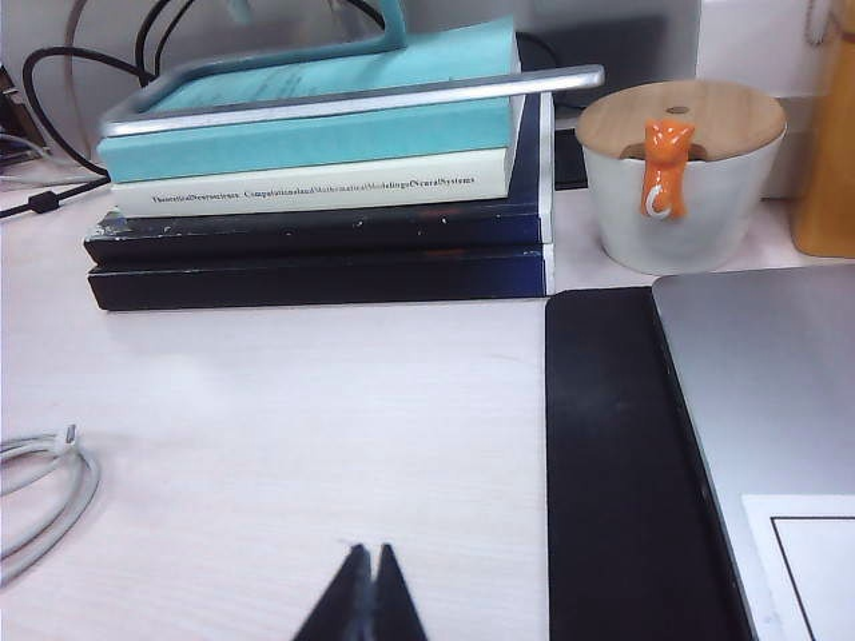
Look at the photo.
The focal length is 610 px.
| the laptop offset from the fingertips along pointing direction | 142 millimetres. |
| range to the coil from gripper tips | 258 millimetres. |
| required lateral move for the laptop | Right. |
